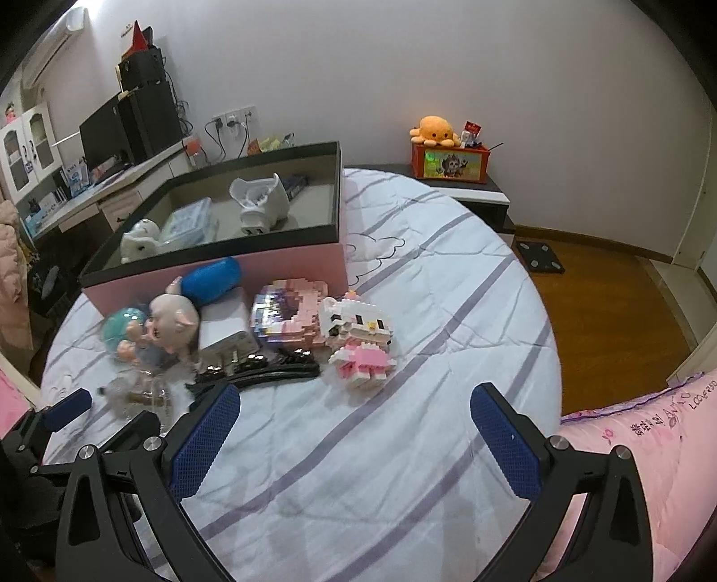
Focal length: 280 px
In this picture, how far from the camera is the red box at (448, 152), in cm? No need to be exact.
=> 95 cm
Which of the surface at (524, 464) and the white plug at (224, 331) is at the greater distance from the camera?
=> The white plug at (224, 331)
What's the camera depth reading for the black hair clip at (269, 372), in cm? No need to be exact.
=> 16 cm
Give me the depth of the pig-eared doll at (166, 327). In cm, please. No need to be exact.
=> 15 cm
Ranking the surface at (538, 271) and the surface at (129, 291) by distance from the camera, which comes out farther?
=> The surface at (538, 271)
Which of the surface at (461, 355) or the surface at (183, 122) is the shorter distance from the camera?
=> The surface at (461, 355)
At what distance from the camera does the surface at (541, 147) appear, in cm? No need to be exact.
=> 100 cm
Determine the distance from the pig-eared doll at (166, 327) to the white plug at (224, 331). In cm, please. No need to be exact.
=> 4 cm
